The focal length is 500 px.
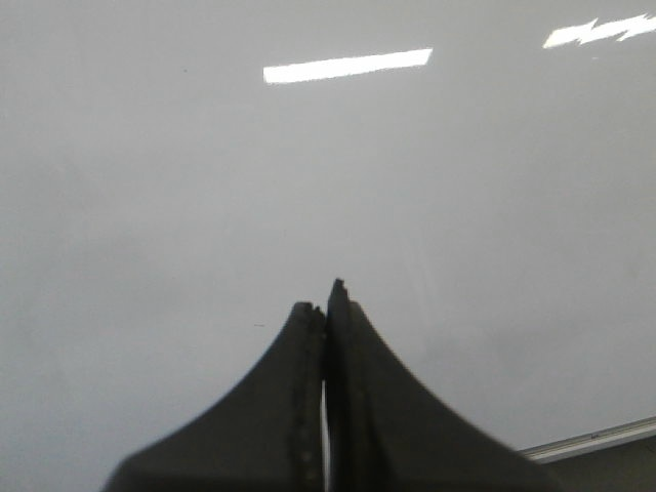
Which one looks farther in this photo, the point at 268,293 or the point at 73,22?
the point at 268,293

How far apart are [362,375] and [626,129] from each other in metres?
0.381

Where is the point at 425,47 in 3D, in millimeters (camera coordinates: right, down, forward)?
(66, -120, 346)

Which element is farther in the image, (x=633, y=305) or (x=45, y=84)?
(x=633, y=305)

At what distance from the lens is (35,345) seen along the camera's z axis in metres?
0.342

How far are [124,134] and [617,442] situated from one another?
47.1 centimetres

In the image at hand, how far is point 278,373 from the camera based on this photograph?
0.086m

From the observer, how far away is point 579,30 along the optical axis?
1.181 ft

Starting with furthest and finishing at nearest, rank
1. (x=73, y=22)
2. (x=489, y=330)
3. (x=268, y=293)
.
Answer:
1. (x=489, y=330)
2. (x=268, y=293)
3. (x=73, y=22)

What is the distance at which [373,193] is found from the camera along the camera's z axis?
0.361 m

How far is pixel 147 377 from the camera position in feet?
1.182

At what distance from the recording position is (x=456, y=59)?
0.351 metres

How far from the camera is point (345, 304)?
0.110m

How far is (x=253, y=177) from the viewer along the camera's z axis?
344 millimetres

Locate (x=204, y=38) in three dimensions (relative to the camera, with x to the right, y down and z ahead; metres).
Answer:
(-0.079, -0.117, 0.321)

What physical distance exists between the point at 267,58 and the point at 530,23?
0.185 metres

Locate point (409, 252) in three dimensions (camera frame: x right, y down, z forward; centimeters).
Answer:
(6.0, 2.2, 37.5)

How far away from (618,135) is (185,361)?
0.361 meters

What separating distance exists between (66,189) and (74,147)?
28 millimetres

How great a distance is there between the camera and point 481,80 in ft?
1.169

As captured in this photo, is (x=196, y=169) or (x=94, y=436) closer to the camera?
(x=196, y=169)

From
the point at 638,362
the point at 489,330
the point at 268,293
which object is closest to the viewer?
the point at 268,293

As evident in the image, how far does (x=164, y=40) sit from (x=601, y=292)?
14.77 inches
